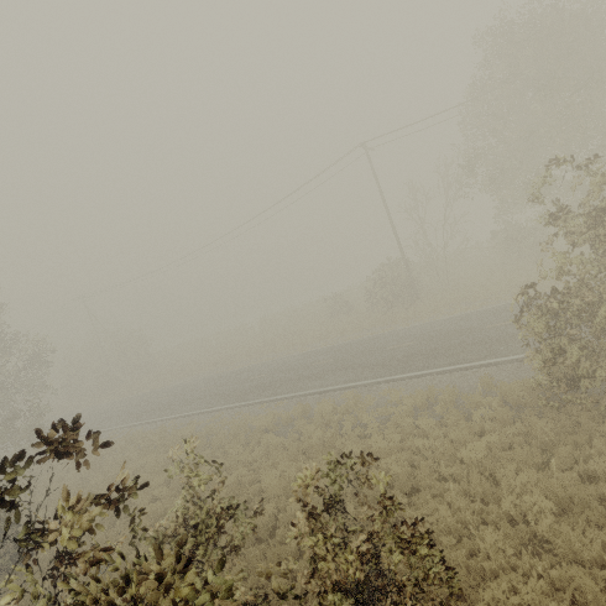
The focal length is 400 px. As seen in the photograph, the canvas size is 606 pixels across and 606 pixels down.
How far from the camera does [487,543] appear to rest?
7.00 m

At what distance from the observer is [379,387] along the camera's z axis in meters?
16.8

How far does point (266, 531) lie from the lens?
1054 cm

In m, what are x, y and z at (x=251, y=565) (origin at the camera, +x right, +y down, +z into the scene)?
(-1.19, 6.18, 9.32)

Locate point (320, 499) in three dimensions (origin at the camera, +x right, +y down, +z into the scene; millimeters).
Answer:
(491, 5265, 10594)

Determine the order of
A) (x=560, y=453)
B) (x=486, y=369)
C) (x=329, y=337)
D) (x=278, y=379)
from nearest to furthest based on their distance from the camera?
(x=560, y=453), (x=486, y=369), (x=278, y=379), (x=329, y=337)

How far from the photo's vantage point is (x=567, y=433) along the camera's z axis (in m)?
9.53

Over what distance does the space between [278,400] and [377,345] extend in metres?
6.20

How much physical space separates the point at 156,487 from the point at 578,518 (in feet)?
46.0

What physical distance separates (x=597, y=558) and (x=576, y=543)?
1.16 ft

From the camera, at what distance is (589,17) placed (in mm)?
18512

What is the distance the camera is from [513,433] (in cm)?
1043

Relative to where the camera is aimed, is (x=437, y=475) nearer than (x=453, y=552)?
No

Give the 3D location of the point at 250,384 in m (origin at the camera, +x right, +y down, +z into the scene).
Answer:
(-3.26, 5.11, 24.81)

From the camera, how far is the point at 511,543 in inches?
285

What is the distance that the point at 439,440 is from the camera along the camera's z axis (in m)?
11.2

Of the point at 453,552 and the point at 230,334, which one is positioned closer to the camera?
the point at 453,552

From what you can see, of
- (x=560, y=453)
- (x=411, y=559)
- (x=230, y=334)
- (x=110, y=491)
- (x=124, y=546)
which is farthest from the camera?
(x=230, y=334)

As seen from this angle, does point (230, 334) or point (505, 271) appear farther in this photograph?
point (230, 334)

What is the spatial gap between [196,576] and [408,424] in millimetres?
10881

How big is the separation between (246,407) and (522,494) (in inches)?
603

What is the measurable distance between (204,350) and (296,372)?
28038 millimetres
